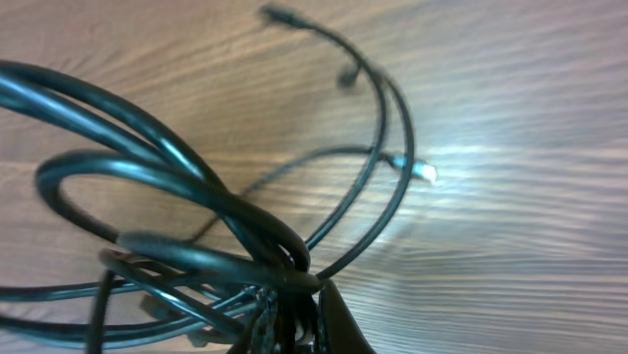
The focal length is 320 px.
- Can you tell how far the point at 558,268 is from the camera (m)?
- Looks like 0.198 meters.
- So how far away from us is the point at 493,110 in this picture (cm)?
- Roughly 22.0 centimeters from the viewpoint.
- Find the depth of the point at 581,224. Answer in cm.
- Estimated at 19.7 centimeters.
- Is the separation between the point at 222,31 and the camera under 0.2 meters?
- no
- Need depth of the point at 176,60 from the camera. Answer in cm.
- Somewhere near 32.2 centimeters.
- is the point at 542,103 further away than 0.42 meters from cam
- no
